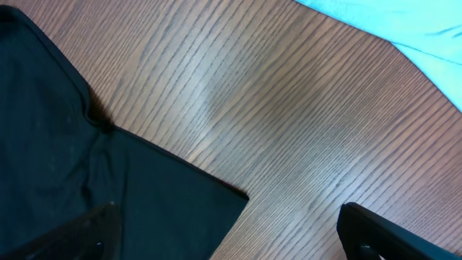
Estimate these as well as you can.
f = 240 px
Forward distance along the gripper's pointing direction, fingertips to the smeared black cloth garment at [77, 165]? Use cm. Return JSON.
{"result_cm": 18.7}
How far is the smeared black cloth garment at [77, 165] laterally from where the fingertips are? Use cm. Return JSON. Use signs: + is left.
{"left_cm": 20.2}
